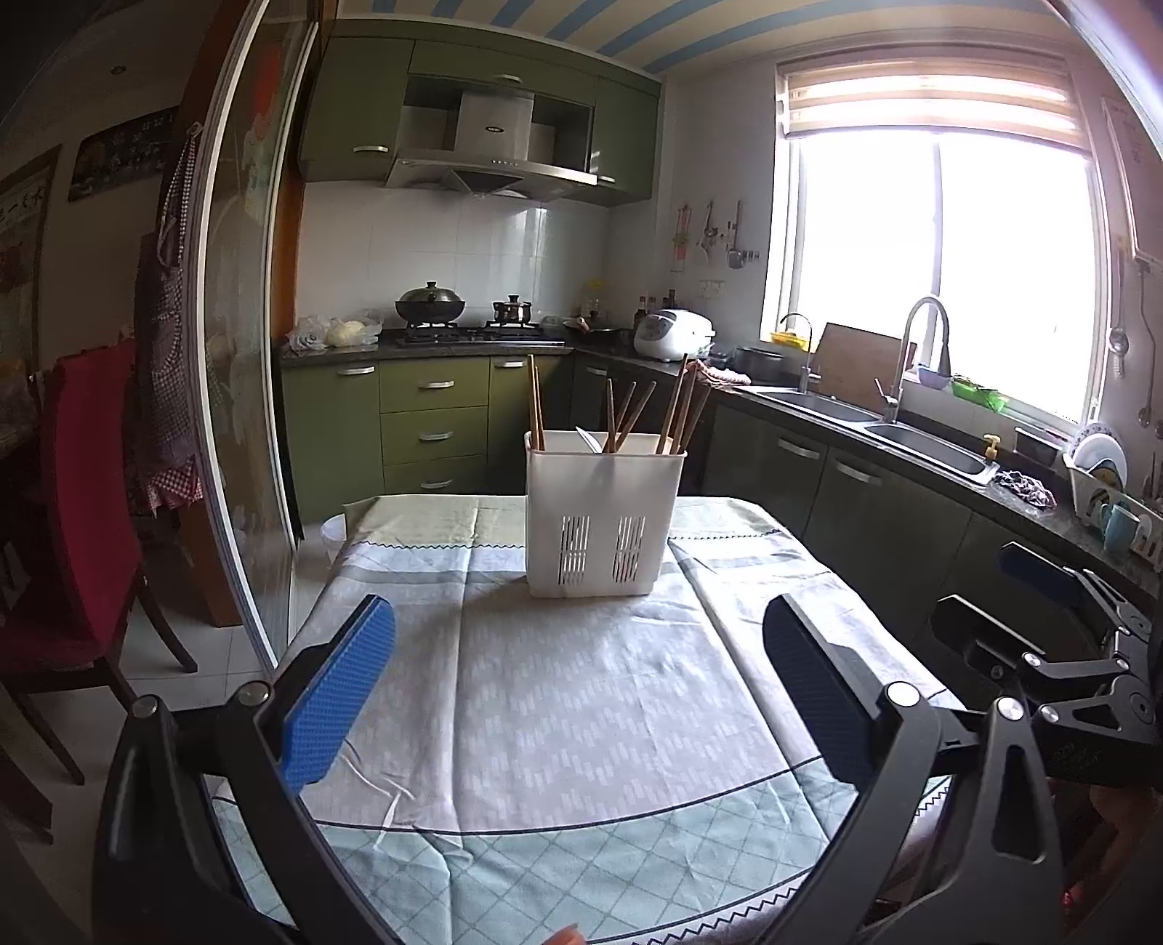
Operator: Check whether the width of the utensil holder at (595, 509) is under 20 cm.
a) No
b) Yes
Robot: b
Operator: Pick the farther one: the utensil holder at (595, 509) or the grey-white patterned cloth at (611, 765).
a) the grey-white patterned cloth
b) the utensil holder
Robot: b
